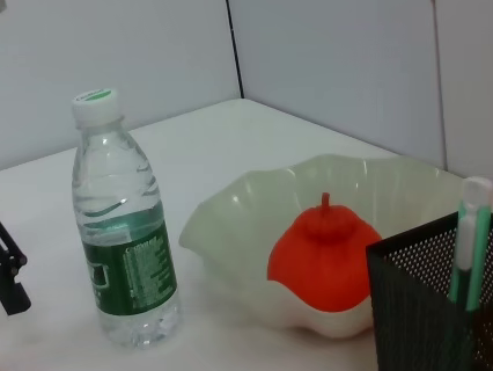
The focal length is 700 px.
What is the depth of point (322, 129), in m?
0.838
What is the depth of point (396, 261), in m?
0.363
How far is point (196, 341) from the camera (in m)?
0.486
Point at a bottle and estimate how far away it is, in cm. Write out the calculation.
Location: (122, 222)
Opposite edges: (93, 92), (147, 344)
Size in pixels = sqrt((147 - 93)^2 + (344 - 92)^2) = 258 px
Physical size: about 18.0 cm
Distance = focal length * physical size / size in pixels = 700 * 18.0 / 258 = 48.8 cm
